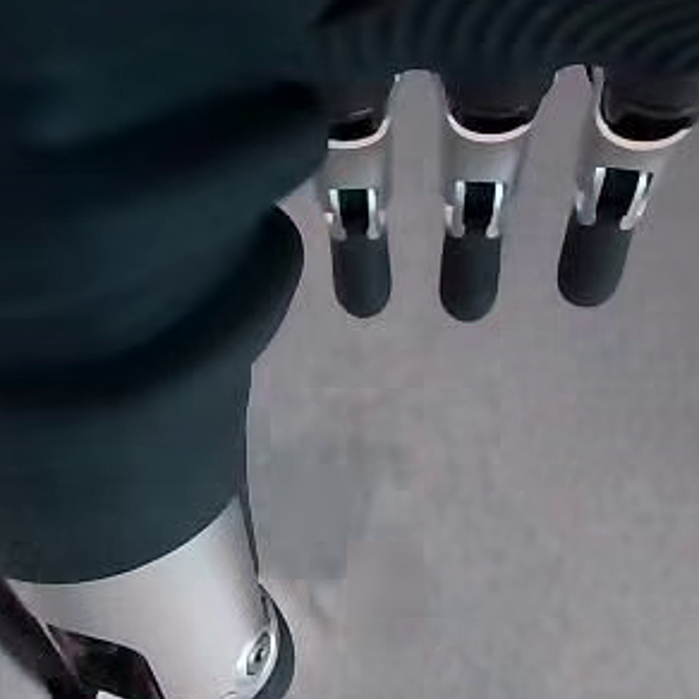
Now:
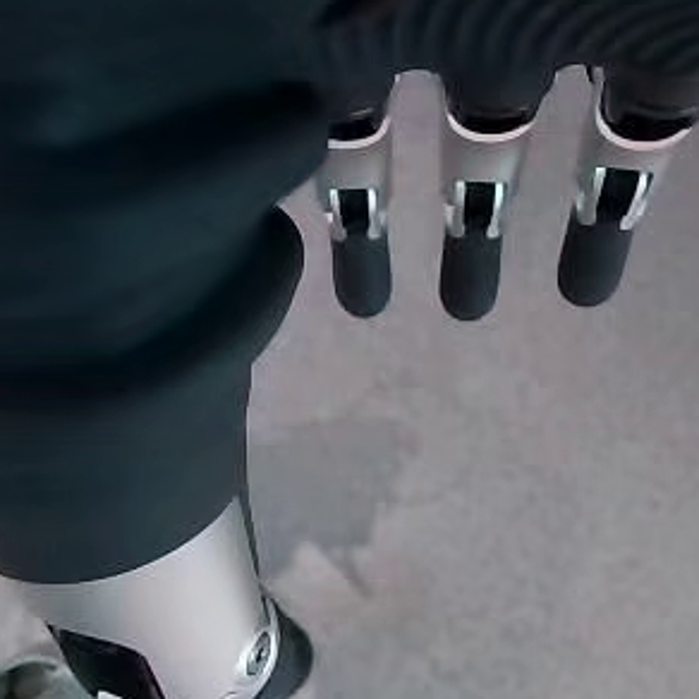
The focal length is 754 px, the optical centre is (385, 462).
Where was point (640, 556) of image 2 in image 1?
[613, 642]
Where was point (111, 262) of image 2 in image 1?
on the gripper
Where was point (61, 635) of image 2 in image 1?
on the gripper
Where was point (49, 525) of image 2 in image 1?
on the gripper
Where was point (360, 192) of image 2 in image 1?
on the gripper
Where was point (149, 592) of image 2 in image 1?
on the gripper
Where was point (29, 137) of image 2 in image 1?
on the gripper
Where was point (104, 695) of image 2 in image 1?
on the gripper
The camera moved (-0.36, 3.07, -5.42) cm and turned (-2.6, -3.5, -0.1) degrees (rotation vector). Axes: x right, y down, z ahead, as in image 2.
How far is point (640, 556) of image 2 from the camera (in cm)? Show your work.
In image 1: (613, 642)
Lens distortion: small
Without the rotation = (613, 642) rotated by (2.6, 3.5, 0.1) degrees = (661, 610)
Disparity in y = 610 - 556 = 54 px
Pixels from centre = 610 - 462 = 148 px
Depth = (focal length * move down - pixels from centre * move ahead) / disparity = (754 * 3.07 - 148 * (-5.42)) / 54 = (2314.78 - (-802.16)) / 54 = 3116.94 / 54 = 57.7 cm
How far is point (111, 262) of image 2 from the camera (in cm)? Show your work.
In image 1: it moves with the camera, so can't triangulate
Depth ~ 7.1 cm
